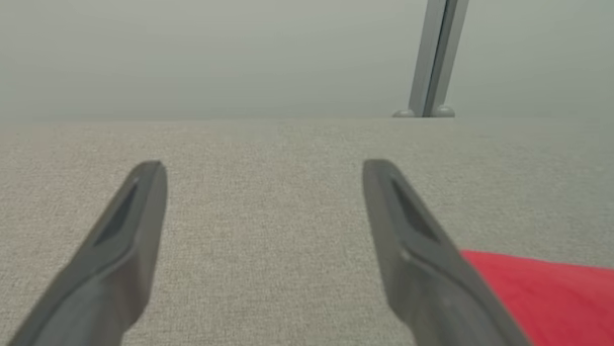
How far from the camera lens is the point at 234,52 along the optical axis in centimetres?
76.1

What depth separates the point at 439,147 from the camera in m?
0.465

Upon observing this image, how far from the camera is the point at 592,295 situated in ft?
0.884

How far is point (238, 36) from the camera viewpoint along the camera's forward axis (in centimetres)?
74.9

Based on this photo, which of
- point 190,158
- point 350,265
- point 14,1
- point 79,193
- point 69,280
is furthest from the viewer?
point 14,1

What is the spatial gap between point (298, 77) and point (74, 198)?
495 mm

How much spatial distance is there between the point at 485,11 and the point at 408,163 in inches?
18.82

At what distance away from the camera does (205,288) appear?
0.296m

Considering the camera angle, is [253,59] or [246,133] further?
[253,59]

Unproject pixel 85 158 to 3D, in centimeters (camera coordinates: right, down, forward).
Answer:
(-19.2, -1.3, 42.1)

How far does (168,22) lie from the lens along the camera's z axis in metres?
0.721

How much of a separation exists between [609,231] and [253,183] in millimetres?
262

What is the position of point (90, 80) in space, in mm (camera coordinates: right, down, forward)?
(-340, -147, 754)

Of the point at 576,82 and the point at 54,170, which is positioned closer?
the point at 54,170

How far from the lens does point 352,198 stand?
1.249ft

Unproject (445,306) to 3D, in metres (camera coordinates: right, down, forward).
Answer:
(0.020, 0.019, 0.074)

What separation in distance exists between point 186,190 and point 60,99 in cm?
50.4

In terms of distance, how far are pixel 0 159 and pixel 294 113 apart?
494mm

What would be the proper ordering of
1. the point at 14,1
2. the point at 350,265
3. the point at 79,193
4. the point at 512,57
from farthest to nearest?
1. the point at 512,57
2. the point at 14,1
3. the point at 79,193
4. the point at 350,265

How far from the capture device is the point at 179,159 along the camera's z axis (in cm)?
42.5

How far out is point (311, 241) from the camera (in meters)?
0.337

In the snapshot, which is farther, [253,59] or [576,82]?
[576,82]

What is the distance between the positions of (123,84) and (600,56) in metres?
0.804
